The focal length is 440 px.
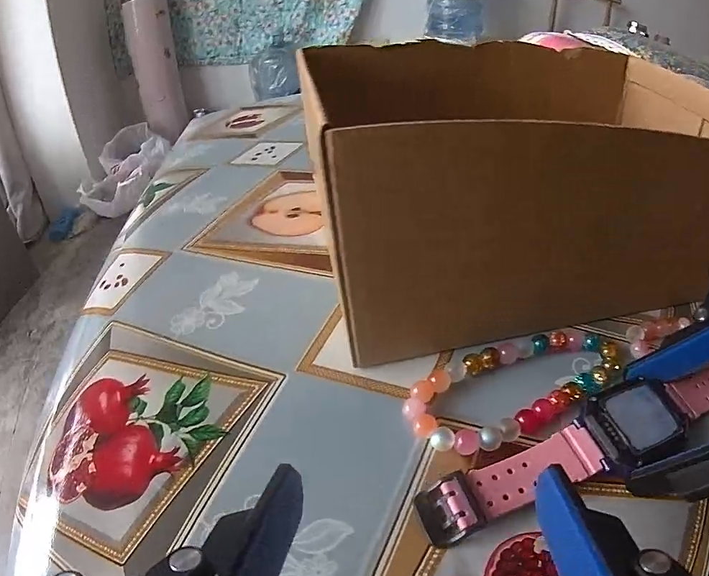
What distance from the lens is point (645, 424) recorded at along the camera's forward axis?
0.145 m

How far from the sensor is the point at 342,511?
0.492 feet

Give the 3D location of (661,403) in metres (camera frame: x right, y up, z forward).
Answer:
(0.131, -0.045, 0.151)

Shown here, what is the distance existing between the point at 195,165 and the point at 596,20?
2395 millimetres

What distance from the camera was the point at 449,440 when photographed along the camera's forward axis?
0.528ft

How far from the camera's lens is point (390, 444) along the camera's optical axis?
171mm

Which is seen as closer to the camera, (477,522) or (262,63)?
(477,522)

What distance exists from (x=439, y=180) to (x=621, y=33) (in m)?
0.962

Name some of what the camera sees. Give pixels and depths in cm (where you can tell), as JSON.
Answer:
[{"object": "bracelet", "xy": [506, 385]}, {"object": "watch", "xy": [637, 422], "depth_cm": 14.6}, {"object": "open-topped box", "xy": [522, 227], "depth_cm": 16.3}, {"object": "table", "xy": [213, 328], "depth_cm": 23.7}]

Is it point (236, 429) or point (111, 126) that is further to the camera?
point (111, 126)

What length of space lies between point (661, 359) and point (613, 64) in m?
0.308

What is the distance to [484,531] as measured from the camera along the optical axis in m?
0.136

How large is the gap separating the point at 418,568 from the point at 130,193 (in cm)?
158.2

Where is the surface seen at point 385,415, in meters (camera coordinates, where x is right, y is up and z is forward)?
(0.013, -0.054, 0.183)

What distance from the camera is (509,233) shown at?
0.164 m

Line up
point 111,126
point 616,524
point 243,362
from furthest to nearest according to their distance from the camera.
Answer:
point 111,126
point 243,362
point 616,524

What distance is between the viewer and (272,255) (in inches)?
11.21

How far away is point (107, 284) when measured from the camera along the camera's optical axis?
0.290 metres
